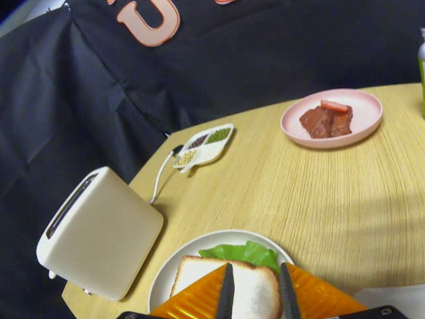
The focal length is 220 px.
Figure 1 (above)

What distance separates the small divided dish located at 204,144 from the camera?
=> 0.569 metres
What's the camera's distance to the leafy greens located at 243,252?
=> 0.240 metres
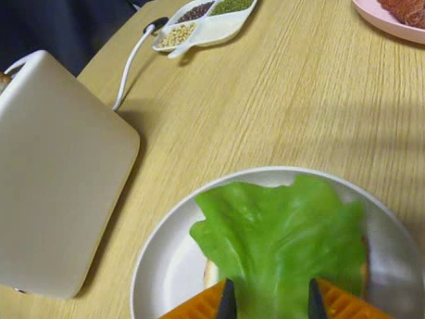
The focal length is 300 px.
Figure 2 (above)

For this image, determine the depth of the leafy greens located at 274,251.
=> 0.149 metres
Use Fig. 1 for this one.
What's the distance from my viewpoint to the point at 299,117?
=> 0.450 metres
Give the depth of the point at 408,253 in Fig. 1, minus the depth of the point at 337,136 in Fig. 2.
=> -0.110 metres
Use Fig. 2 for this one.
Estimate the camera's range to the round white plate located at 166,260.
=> 0.226 metres
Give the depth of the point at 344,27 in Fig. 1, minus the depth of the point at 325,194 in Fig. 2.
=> 0.231 metres
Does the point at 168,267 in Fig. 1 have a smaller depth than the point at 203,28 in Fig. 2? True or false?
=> true
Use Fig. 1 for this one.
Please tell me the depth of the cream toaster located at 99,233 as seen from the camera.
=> 0.283 metres
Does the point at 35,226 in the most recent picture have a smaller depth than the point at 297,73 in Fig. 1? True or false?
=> true
